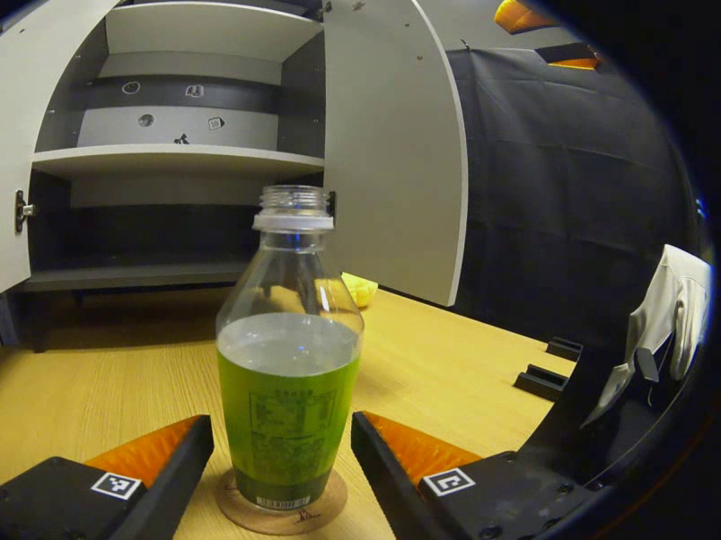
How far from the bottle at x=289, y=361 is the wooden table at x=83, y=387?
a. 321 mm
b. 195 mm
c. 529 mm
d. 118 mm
a
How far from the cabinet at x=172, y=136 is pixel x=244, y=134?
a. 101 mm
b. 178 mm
b
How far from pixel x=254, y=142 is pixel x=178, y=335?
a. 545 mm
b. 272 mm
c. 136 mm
a
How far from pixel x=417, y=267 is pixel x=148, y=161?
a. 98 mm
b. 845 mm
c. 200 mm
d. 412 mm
d
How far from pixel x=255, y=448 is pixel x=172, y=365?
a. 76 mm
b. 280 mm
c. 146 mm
b
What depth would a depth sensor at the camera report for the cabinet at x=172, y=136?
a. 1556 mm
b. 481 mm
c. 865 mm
b
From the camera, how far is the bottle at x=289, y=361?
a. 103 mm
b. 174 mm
a
